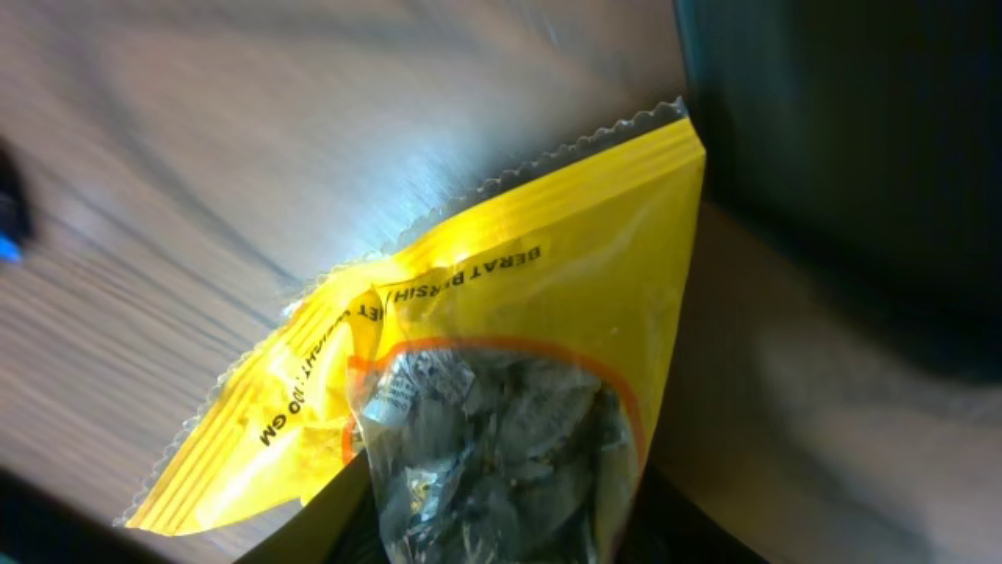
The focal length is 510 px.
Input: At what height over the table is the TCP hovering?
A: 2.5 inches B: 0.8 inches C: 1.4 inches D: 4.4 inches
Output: C
